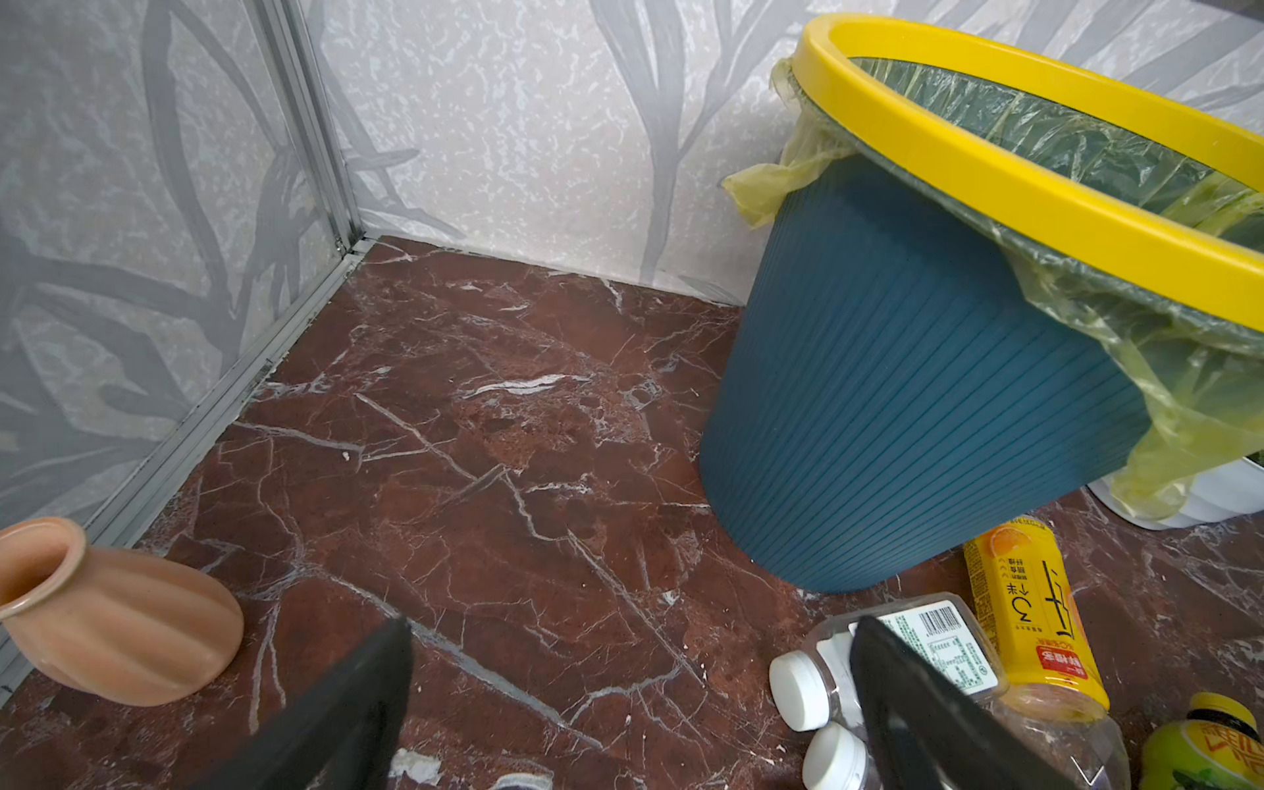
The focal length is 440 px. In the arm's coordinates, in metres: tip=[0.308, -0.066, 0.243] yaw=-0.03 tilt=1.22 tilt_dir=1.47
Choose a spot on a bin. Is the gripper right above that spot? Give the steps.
Bin: at (915, 409)
Going straight down, the gripper lands at: (553, 769)
Gap right in the image ≈ 0.139 m
Gap up in the image ≈ 0.103 m
Image right, in the arm's axes = (cos(yaw), sin(yaw)) = (cos(-0.03), sin(-0.03)) = (1.000, -0.030)
Image up, in the arm's axes = (-sin(yaw), cos(yaw)) = (0.030, 1.000)
Move = gap right · image right + gap up · image up = 0.139 · (1.000, -0.030) + 0.103 · (0.030, 1.000) = (0.142, 0.099) m
Goal = tip + move = (0.308, -0.066) + (0.142, 0.099) = (0.450, 0.033) m
Distance to move = √(0.142² + 0.099²) = 0.173 m
Lined up (within 0.02 m)? 0.173 ≥ 0.02, so no
